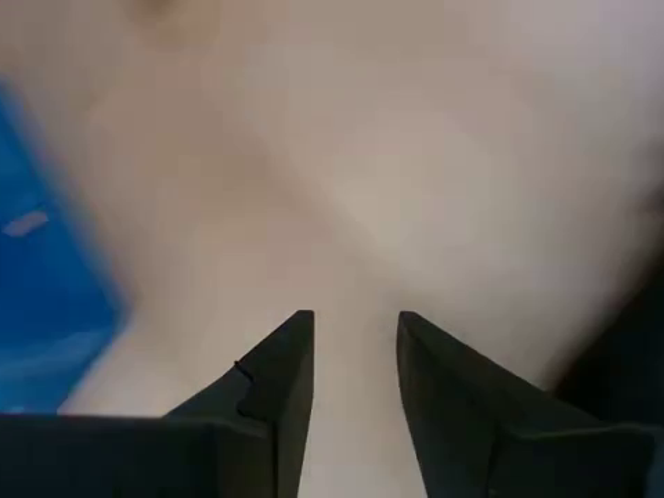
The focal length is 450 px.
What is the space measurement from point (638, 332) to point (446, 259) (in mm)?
48

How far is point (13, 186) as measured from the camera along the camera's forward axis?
202 mm

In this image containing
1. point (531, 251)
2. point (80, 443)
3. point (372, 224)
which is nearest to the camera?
point (80, 443)

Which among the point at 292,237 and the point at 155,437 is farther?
the point at 292,237

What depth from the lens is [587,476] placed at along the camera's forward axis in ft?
0.140

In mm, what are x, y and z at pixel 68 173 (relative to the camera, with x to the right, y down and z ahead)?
(-134, -38, 222)

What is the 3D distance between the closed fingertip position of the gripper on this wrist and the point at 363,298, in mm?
32

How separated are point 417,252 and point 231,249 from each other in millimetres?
71

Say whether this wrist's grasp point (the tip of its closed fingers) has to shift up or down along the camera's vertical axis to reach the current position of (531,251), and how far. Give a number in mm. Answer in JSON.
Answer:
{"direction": "up", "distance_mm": 20}

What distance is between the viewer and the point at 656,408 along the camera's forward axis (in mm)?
98

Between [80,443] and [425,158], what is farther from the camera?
[425,158]

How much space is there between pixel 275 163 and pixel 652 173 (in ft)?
0.359

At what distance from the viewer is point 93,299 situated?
18.7cm

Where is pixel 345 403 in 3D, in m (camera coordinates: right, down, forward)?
(0.004, 0.049, 0.142)

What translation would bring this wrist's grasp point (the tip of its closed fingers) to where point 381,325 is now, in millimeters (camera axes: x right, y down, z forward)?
(9, 3, 28)

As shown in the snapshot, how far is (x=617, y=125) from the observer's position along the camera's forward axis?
11.1cm

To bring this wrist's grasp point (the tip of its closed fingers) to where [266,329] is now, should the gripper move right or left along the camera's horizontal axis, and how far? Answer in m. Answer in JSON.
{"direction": "left", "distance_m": 0.029}

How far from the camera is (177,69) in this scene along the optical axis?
0.187m

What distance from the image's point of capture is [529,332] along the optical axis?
4.63 inches

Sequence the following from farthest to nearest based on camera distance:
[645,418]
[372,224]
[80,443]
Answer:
[372,224] → [645,418] → [80,443]

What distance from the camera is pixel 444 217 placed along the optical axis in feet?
0.426

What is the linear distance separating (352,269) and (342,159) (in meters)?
0.036

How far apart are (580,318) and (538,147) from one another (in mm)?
45

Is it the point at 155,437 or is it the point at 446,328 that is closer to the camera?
the point at 155,437

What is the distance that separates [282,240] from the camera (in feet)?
0.514

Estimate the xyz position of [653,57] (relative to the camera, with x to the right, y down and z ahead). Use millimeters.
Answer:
(76, -45, 108)
